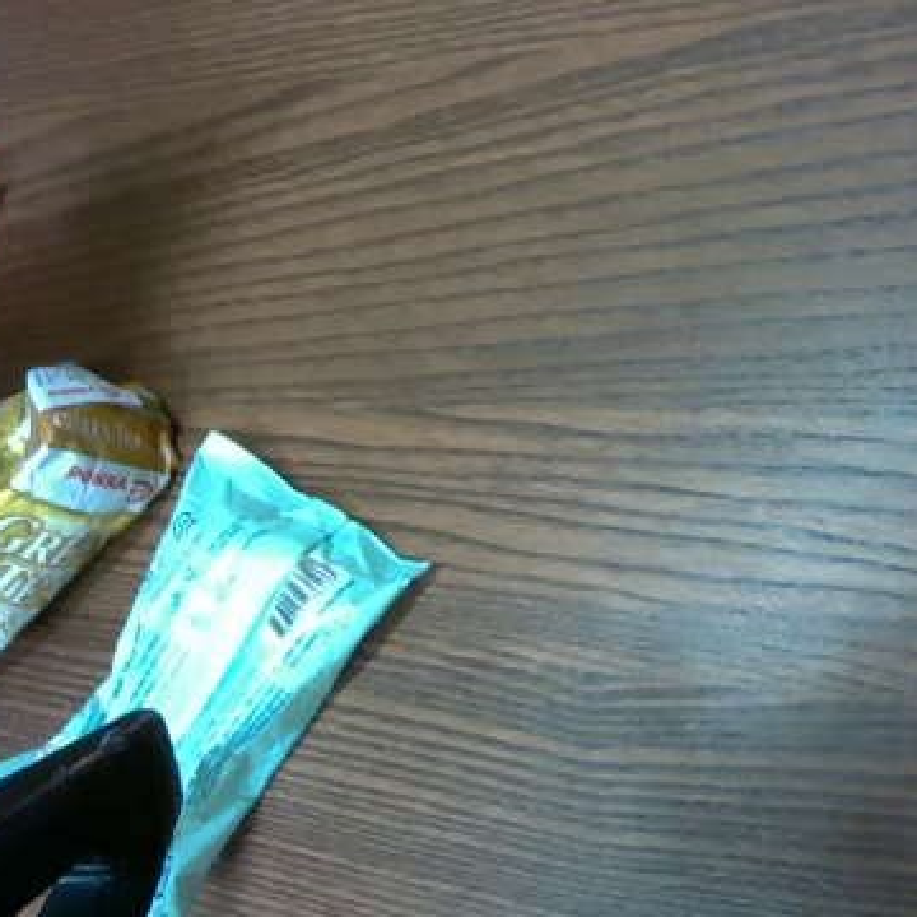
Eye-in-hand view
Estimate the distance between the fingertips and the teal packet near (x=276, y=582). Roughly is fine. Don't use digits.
Sixteen centimetres.
